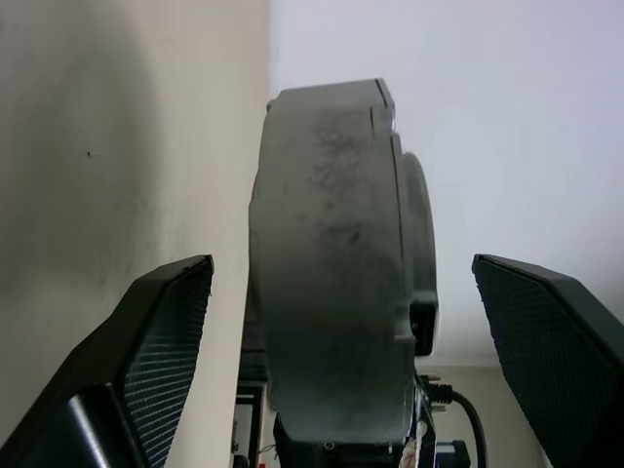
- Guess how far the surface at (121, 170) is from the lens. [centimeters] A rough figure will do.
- It's 16 centimeters away.
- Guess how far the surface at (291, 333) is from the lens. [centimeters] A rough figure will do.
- It's 8 centimeters away.
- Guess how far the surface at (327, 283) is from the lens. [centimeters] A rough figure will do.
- It's 8 centimeters away.
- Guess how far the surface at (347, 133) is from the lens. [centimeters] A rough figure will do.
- It's 9 centimeters away.
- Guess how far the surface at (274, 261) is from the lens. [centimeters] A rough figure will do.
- It's 8 centimeters away.
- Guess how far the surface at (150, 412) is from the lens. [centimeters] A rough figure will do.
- It's 7 centimeters away.
